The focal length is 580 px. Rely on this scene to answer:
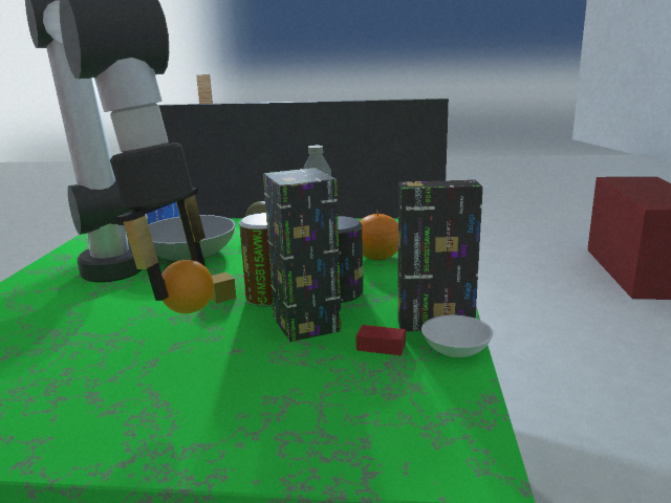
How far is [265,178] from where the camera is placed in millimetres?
720

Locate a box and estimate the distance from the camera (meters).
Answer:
(303, 252), 0.699 meters

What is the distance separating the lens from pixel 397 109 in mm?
1405

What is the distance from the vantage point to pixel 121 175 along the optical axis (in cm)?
59.8

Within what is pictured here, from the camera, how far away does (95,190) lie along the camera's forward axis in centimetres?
91.1

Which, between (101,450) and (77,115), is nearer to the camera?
(101,450)

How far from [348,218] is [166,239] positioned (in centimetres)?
40.7

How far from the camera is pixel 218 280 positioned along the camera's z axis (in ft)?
2.78

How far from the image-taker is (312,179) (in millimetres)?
685

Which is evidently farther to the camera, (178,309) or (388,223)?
(388,223)

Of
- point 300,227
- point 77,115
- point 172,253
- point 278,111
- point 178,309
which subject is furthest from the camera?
point 278,111

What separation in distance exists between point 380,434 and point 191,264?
275mm

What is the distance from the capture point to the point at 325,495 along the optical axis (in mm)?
480

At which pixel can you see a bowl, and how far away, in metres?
(457, 334), 0.721 metres

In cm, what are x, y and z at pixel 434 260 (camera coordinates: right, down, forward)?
(12.1, 1.1, 71.3)

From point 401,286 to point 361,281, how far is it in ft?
0.42

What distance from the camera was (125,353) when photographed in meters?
0.71

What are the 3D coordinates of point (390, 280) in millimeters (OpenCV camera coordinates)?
(86, 45, 910)

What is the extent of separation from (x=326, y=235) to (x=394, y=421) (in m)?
0.24
